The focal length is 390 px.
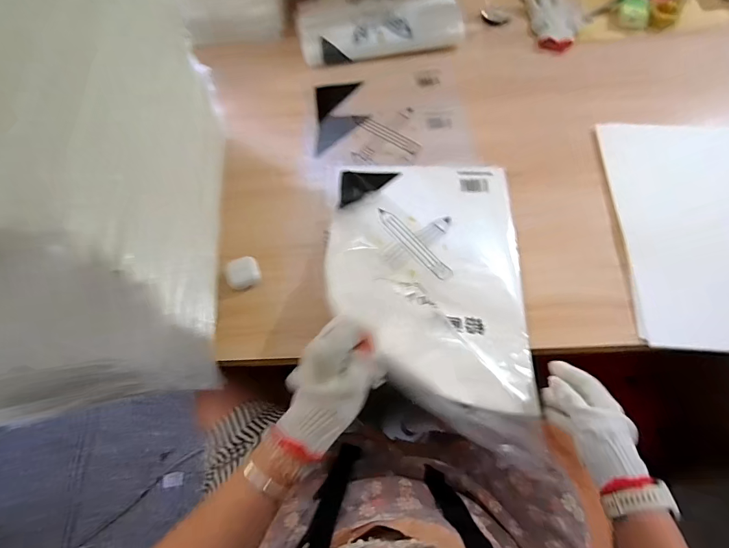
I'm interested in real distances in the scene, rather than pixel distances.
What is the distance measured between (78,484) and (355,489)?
1.37 metres

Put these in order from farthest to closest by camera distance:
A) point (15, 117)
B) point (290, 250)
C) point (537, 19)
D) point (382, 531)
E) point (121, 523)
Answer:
point (121, 523)
point (537, 19)
point (290, 250)
point (382, 531)
point (15, 117)

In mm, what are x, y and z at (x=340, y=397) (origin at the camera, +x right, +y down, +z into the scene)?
(-21, 107, 339)

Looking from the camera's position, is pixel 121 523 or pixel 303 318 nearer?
pixel 303 318

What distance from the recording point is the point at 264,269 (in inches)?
24.56

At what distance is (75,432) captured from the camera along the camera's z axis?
136.0 cm

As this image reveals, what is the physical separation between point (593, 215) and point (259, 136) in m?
0.61

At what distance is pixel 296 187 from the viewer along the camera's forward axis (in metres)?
0.70

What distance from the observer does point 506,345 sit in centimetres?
55.2

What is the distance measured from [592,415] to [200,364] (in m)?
0.47

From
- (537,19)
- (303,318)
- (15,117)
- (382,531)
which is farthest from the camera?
(537,19)

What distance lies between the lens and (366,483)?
0.53 metres

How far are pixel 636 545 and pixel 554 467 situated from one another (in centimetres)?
16.2

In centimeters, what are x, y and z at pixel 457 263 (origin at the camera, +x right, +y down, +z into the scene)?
(14.3, -1.5, 60.2)

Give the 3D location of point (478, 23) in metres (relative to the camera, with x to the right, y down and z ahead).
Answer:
(0.267, -0.583, 0.912)

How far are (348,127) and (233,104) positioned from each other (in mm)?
228

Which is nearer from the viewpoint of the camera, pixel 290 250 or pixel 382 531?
pixel 382 531

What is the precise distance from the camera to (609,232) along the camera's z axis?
631mm

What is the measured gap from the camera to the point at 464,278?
0.59 m

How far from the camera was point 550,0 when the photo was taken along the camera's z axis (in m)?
0.91

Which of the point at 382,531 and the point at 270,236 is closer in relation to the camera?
the point at 382,531

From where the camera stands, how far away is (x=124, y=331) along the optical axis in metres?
0.35

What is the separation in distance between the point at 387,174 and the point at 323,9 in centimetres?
48.4
